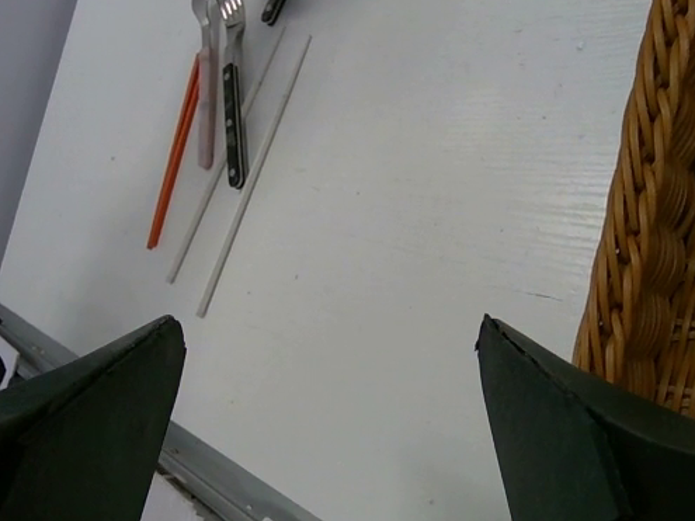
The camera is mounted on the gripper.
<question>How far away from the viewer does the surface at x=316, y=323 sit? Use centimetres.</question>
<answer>Roughly 35.8 centimetres.</answer>
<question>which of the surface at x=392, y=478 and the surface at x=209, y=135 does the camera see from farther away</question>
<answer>The surface at x=209, y=135.</answer>
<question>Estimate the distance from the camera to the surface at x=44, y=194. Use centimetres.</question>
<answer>71.3 centimetres or so.</answer>
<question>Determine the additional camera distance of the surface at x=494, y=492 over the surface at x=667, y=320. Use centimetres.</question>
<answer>Close to 4.6 centimetres.</answer>
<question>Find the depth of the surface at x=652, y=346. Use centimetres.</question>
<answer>Close to 20.7 centimetres.</answer>
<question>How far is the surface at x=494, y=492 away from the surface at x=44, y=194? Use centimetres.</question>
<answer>Just about 67.8 centimetres.</answer>
